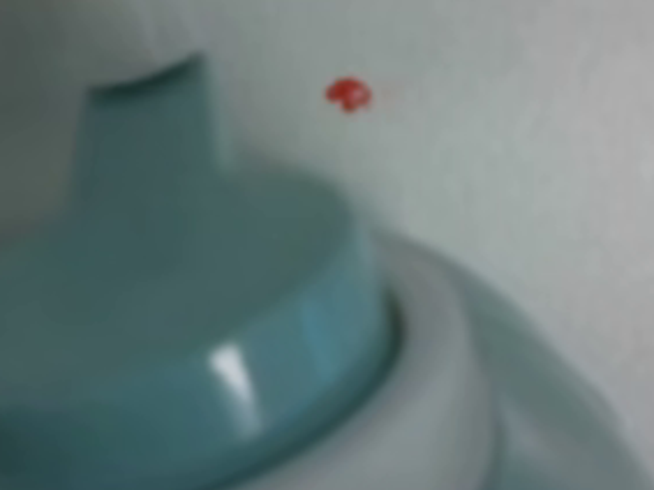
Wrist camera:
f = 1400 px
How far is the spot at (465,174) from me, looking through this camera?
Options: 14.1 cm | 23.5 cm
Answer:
14.1 cm
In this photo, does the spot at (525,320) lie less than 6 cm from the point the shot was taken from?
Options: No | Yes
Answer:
No
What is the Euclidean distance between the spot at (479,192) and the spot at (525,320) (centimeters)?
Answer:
1.5 cm
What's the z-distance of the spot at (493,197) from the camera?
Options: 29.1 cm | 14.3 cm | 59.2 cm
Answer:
14.3 cm
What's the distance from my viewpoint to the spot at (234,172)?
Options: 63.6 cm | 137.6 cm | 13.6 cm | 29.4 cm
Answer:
13.6 cm
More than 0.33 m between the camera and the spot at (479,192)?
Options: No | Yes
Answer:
No
